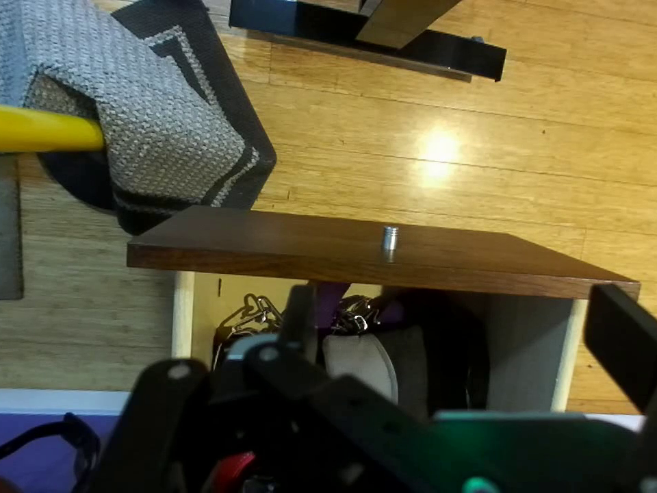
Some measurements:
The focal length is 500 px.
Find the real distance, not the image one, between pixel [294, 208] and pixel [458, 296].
Approx. 91 centimeters
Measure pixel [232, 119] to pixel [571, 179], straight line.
Approx. 100 centimeters
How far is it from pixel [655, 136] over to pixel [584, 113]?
Approx. 25 centimeters
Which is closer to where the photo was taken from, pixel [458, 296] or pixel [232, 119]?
Pixel [458, 296]
